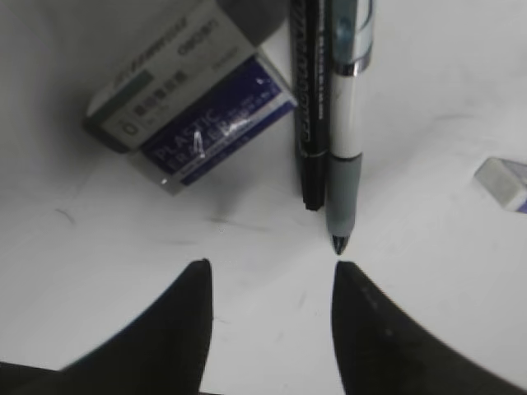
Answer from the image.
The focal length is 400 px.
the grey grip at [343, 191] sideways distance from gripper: 0.026 m to the right
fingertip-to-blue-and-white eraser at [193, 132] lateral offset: 0.023 m to the left
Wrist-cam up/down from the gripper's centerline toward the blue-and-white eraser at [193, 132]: up
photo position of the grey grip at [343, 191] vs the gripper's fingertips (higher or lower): higher
